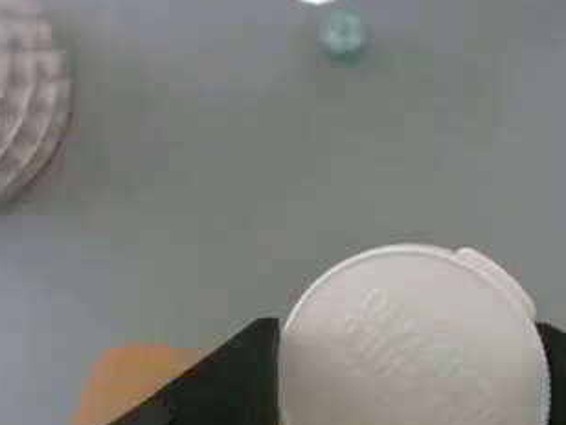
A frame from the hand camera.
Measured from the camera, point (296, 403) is 104 millimeters away.
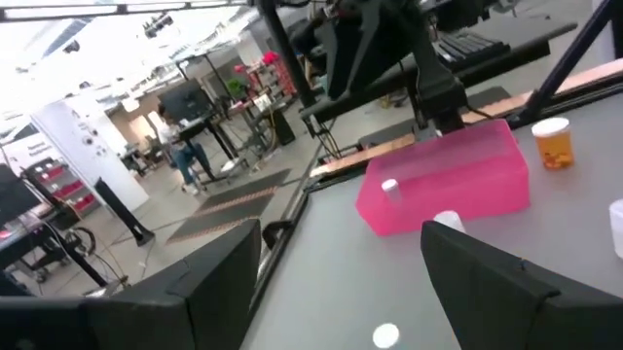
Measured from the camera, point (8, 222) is 2470 millimeters away.
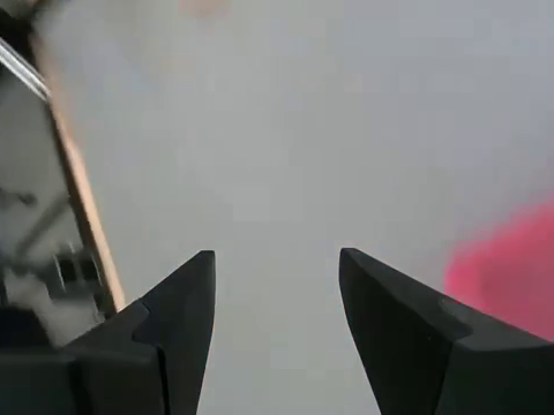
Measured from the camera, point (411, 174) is 268 millimeters away.
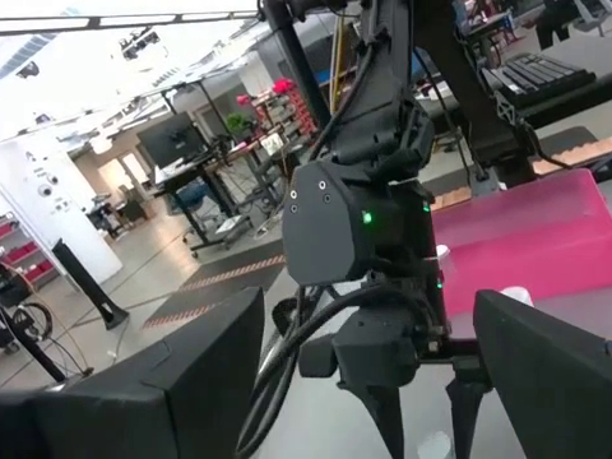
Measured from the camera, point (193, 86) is 5103 millimeters away.
